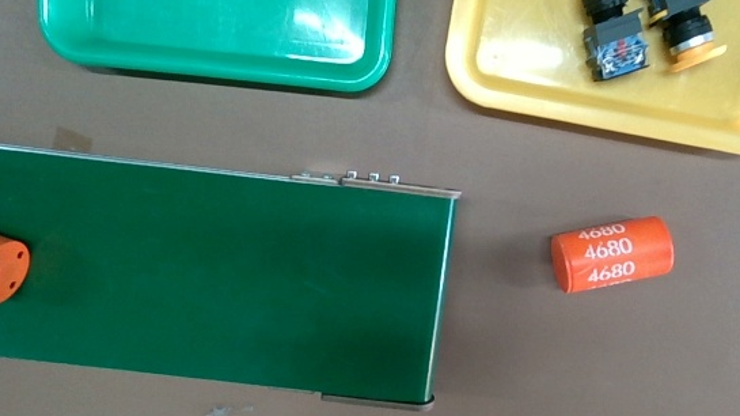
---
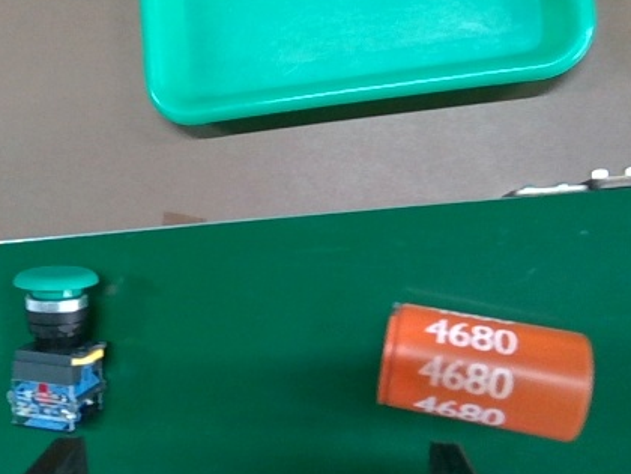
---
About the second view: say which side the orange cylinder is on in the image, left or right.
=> right
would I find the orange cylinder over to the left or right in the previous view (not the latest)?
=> right
